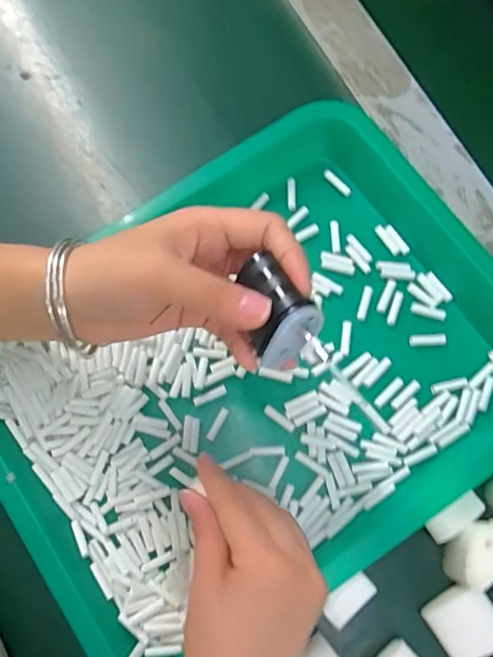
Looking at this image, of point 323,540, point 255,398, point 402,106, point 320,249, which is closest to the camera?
point 323,540

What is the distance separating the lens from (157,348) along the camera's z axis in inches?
12.78

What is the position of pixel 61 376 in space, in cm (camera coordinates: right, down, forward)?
(-12.1, 3.4, 31.6)

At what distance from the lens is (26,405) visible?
1.007 feet

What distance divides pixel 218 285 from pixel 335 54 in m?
0.289

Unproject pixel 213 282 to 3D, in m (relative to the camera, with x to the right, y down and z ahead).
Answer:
(-0.014, -0.017, 0.212)

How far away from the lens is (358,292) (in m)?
0.342

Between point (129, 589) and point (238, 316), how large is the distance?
18.0 cm

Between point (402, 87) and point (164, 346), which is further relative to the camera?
point (402, 87)

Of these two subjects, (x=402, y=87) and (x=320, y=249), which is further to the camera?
(x=402, y=87)

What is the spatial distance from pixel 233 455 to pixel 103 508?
8.8cm

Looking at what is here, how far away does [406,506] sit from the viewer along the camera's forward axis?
0.280 meters

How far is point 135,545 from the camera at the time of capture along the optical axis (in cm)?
28.4

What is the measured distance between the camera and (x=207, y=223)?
0.235 meters

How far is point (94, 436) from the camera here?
0.992ft

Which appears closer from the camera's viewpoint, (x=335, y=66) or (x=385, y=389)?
(x=385, y=389)

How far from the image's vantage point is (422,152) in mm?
390

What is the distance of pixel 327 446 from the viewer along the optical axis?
0.996 ft

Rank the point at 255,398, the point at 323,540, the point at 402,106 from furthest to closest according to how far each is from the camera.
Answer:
the point at 402,106 > the point at 255,398 > the point at 323,540

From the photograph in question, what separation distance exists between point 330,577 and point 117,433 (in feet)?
0.510

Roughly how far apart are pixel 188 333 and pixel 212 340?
16mm

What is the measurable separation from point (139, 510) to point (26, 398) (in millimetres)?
101

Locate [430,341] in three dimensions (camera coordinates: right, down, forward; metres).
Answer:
(0.122, 0.012, 0.330)
